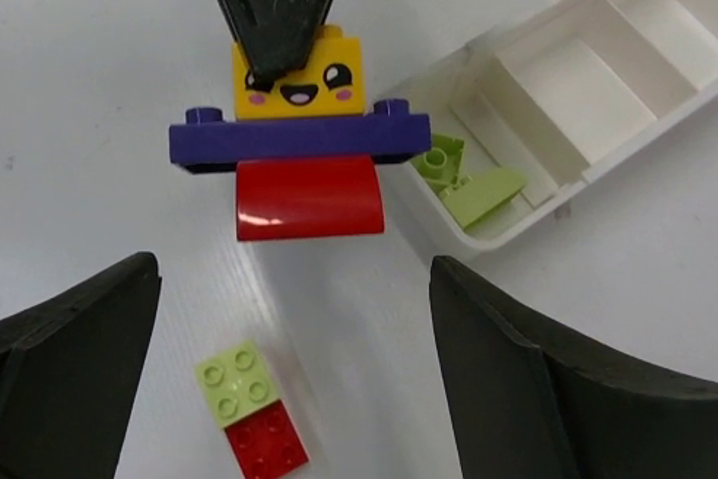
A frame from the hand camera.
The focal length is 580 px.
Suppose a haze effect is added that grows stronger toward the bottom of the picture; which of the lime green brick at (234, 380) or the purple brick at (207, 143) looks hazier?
The lime green brick.

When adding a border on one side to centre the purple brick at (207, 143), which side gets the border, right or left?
Left.

